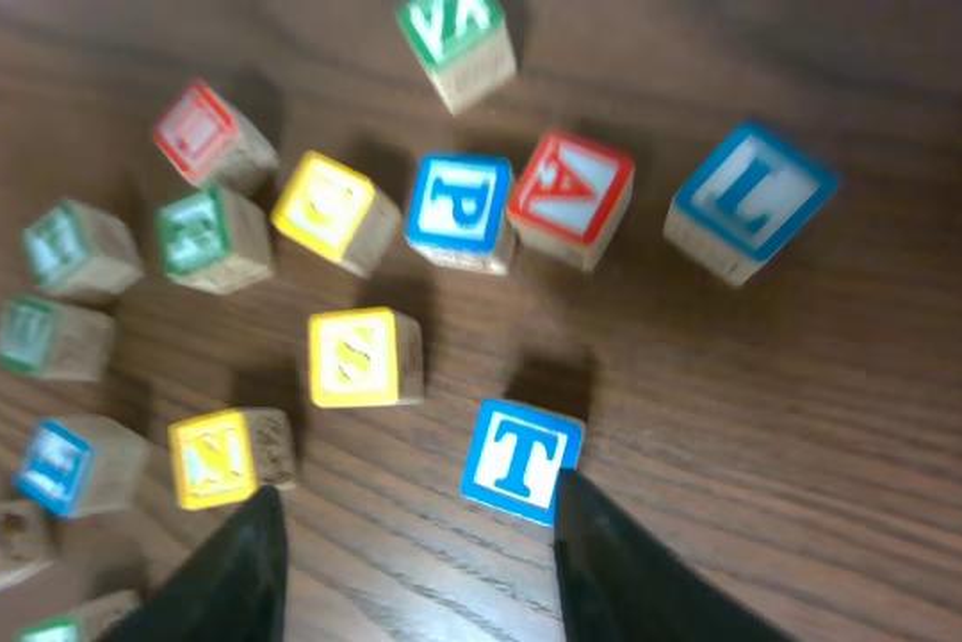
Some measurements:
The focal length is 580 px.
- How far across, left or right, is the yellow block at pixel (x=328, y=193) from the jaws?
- That's 1.1 inches to the left.
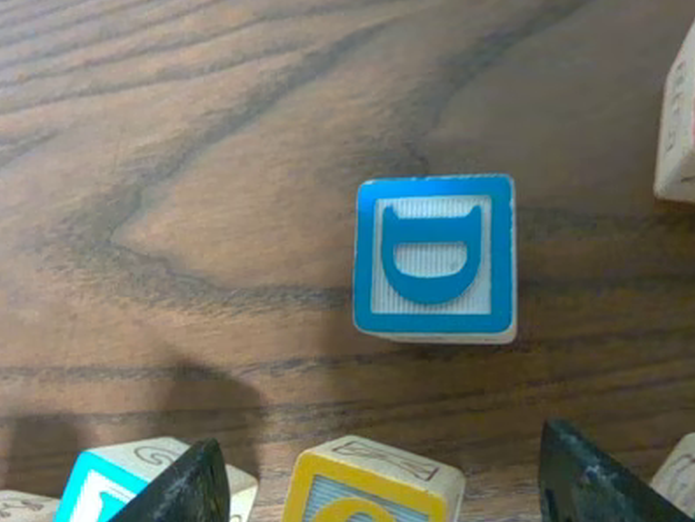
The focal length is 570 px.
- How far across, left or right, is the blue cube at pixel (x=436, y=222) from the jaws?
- That's 0.5 inches to the right.
